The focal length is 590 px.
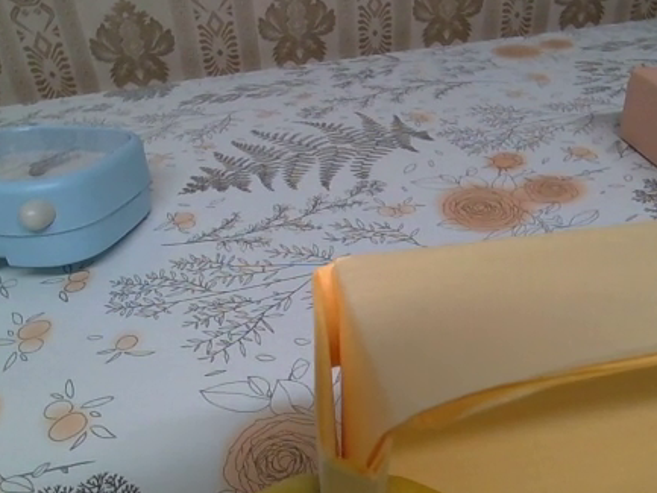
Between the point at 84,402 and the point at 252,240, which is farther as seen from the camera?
the point at 252,240

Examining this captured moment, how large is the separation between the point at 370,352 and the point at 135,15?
508mm

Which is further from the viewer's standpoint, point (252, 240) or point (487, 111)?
point (487, 111)

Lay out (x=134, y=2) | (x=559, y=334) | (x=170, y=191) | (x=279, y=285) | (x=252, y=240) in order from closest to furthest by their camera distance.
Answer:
1. (x=559, y=334)
2. (x=279, y=285)
3. (x=252, y=240)
4. (x=170, y=191)
5. (x=134, y=2)

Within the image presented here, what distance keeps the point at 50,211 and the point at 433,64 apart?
0.348 m

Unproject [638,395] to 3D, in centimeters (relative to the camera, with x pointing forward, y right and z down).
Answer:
(9.8, 5.3, 2.5)

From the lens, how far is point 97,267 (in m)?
0.277

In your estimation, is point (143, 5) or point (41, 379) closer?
point (41, 379)

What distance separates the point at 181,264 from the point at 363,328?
0.218 m

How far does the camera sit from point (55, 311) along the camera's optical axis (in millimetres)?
251

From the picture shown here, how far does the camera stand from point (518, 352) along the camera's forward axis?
0.209 feet

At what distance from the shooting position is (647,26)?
1.803 feet

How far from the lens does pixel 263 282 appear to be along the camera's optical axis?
0.260 meters

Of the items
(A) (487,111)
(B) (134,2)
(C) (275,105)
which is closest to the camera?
(A) (487,111)

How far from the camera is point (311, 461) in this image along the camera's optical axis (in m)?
0.179

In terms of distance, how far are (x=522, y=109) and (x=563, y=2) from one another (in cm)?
24.6

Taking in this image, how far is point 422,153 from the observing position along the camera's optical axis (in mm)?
357

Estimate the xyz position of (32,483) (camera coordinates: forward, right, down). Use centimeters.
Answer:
(18.0, -9.3, 7.4)

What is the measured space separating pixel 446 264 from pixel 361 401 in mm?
26

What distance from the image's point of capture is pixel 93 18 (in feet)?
1.630

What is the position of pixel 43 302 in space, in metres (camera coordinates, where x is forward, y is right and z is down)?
(0.258, -0.125, 0.025)

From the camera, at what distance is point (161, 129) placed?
0.415 metres
